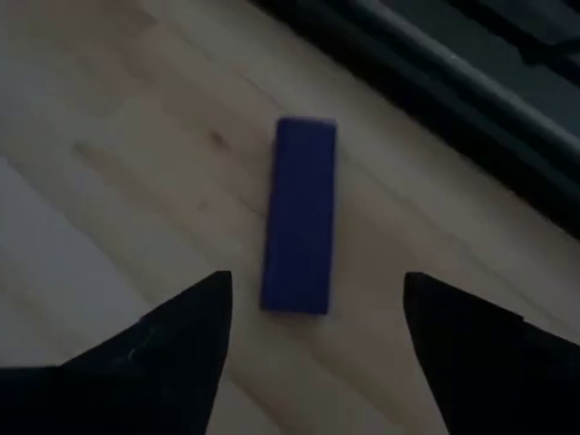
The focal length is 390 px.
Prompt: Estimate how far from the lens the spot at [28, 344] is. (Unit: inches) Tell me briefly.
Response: Along the camera's viewing axis, the spot at [28, 344] is 5.6 in out.

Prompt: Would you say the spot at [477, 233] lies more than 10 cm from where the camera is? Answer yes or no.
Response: yes

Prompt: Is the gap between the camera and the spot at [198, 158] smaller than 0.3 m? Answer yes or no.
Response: yes

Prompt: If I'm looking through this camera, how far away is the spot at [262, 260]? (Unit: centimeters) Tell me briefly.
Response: Looking through the camera, the spot at [262, 260] is about 15.5 cm away.

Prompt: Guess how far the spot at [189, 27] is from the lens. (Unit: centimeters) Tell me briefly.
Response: The spot at [189, 27] is at a depth of 18.6 cm.

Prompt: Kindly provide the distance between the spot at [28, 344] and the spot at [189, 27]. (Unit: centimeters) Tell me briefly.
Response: The straight-line distance between the spot at [28, 344] and the spot at [189, 27] is 15.4 cm.

